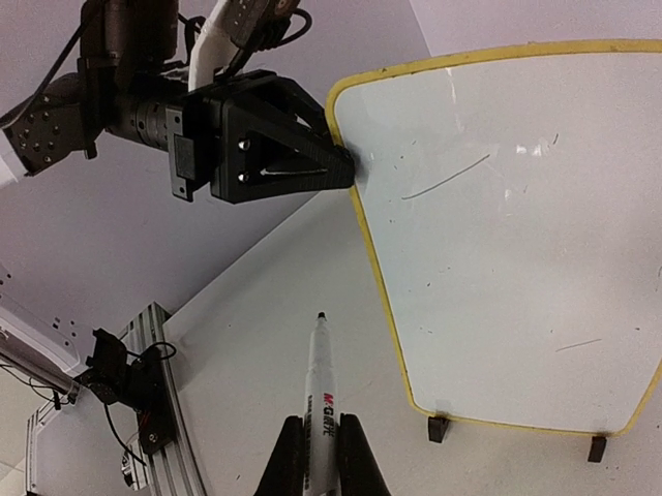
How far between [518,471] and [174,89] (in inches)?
16.47

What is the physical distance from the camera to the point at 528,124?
0.467 feet

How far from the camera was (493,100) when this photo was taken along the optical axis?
0.144m

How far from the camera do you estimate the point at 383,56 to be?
623 millimetres

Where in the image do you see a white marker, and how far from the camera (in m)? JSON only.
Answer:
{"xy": [324, 382], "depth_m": 0.102}

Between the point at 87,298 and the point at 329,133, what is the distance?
0.607 m

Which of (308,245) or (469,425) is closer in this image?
(469,425)

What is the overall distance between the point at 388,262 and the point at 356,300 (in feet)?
0.819

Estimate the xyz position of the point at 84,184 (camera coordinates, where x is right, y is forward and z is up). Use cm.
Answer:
(-38.9, 48.4, 10.6)

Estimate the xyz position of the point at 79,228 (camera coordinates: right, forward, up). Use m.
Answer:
(-0.417, 0.510, 0.035)

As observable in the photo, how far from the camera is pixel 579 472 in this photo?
0.714 feet

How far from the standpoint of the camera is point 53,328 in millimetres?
365

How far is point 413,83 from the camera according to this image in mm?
155

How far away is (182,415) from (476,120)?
1.745 feet

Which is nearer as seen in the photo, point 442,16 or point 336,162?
point 336,162

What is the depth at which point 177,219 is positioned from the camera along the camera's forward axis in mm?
596

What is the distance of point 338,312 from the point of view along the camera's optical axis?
469 millimetres

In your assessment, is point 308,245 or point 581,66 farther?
point 308,245
